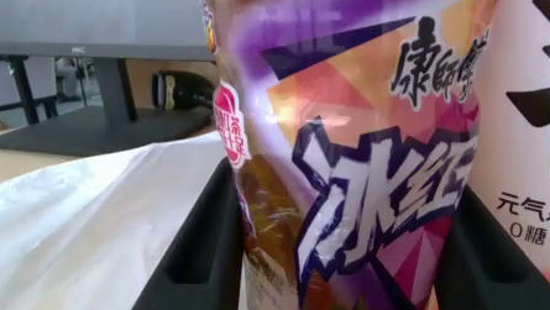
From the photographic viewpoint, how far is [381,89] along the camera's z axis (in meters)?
0.065

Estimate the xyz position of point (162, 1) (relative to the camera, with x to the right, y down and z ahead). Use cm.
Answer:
(-11.8, -16.2, 45.4)

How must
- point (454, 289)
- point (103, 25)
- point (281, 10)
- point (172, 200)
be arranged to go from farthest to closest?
1. point (103, 25)
2. point (172, 200)
3. point (454, 289)
4. point (281, 10)

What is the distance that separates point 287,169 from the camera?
2.92 inches

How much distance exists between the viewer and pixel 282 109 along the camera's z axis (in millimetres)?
71

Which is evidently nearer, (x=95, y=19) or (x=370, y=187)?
(x=370, y=187)

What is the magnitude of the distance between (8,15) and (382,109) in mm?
578

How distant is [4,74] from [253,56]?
908mm

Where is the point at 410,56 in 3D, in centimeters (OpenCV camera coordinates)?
(2.1, -1.5, 6.3)

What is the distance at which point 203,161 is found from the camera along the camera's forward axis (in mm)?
207

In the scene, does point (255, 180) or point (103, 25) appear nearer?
point (255, 180)

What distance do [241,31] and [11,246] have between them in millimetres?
137

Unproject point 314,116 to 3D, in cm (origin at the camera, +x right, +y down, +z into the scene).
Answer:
(0.7, -0.6, 6.8)

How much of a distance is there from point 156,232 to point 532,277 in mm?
168

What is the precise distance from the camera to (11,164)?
1.553 ft

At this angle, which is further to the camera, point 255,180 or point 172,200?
point 172,200

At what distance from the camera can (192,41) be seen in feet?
1.454

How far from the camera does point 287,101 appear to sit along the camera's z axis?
0.070 m

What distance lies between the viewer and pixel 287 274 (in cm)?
8.5

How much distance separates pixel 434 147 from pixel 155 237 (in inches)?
6.42

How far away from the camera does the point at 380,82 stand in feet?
0.211

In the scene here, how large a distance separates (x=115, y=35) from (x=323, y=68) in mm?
468

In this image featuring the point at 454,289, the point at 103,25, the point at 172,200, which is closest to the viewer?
the point at 454,289
